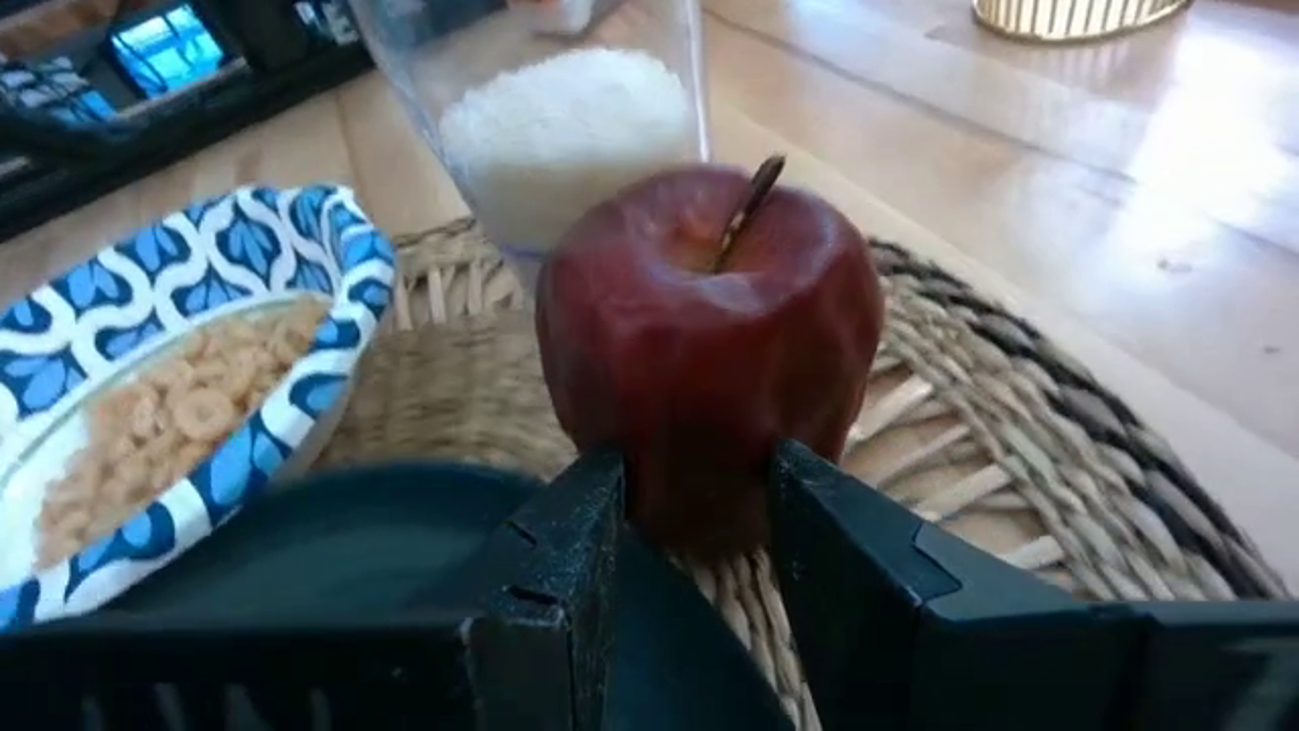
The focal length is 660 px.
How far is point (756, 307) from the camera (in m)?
0.100
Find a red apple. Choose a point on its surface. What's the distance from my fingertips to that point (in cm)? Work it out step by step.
Where the fingertips would meet: at (708, 474), depth ≈ 10.9 cm
Red apple: at (705, 364), depth ≈ 9.8 cm
Ahead = object depth - fingertip depth = 9.8 - 10.9 = -1.1 cm
Right of the fingertips ≈ -0.1 cm
Down from the fingertips ≈ -1.8 cm
Straight-line distance = √(ahead² + right² + down²) = √((-1.1)² + (-0.1)² + (-1.8)²) = 2.1 cm
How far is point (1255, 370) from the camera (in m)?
0.150
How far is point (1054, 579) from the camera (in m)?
0.129
